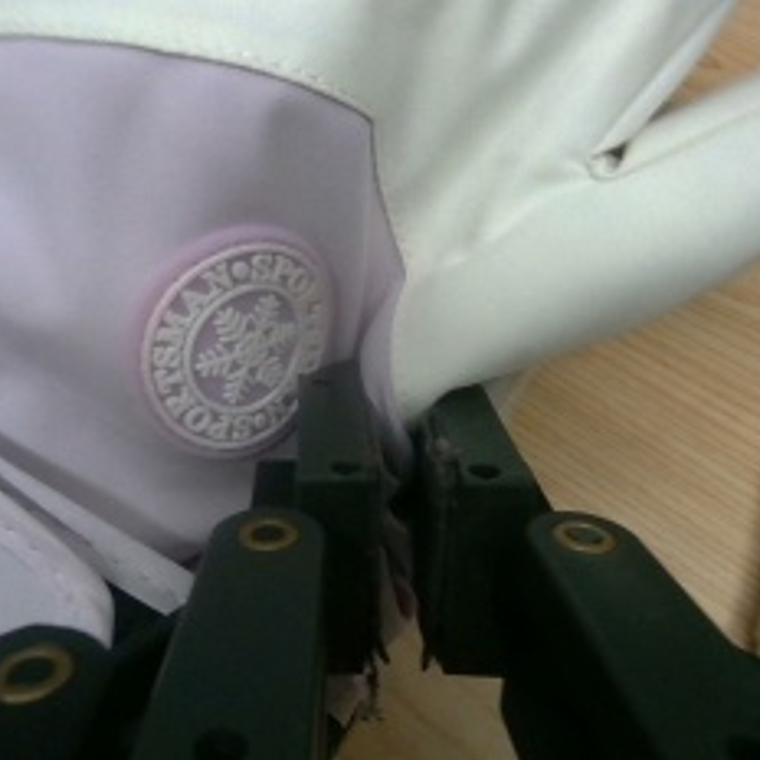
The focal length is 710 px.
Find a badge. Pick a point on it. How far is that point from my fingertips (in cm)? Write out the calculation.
Where the fingertips would meet: pixel (369, 434), depth ~ 11.2 cm
Badge: pixel (234, 348), depth ~ 8.3 cm
Ahead = object depth - fingertip depth = 8.3 - 11.2 = -2.9 cm
Right of the fingertips ~ -1.8 cm
Down from the fingertips ~ -1.2 cm
Distance = sqrt(ahead**2 + right**2 + down**2) = sqrt((-2.9)**2 + (-1.8)**2 + (-1.2)**2) = 3.6 cm
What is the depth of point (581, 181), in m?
0.084
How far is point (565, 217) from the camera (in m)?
0.084
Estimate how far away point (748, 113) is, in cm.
8.1
